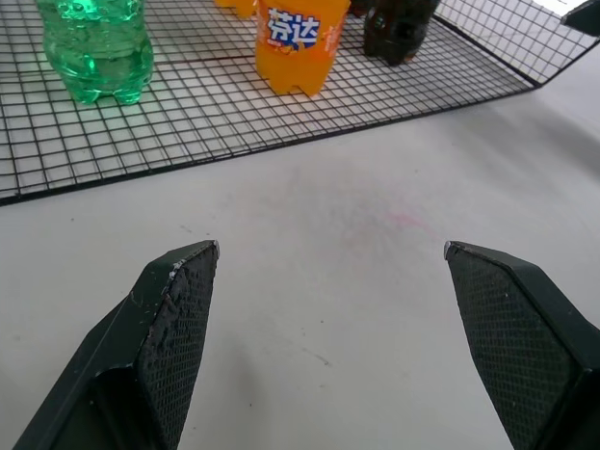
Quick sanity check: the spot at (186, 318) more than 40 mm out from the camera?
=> Yep.
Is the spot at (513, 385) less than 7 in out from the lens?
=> Yep.
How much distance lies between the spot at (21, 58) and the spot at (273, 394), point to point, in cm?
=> 28.8 cm.
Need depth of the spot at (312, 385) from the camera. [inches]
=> 6.3 in.
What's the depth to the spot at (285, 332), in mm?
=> 173 mm.
